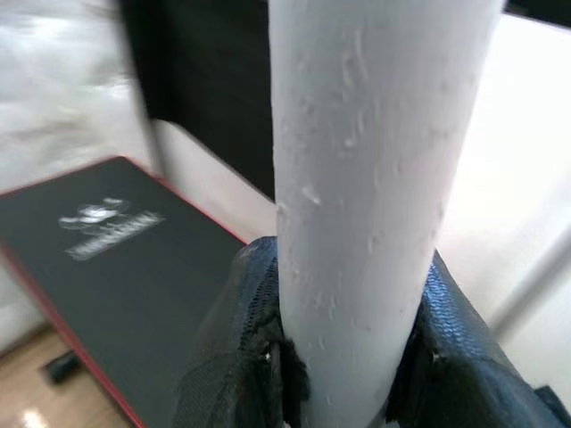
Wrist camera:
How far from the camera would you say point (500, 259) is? The distance between the lens and point (500, 259) is 64.9 cm.
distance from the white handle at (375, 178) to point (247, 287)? The 3D distance between the white handle at (375, 178) and point (247, 287) comes to 3.1 cm.
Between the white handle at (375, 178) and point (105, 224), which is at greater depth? Of the white handle at (375, 178) and point (105, 224), the one farther from the camera is point (105, 224).
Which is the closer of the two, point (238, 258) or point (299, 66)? Between point (238, 258) and point (299, 66), the lens is nearest to point (299, 66).
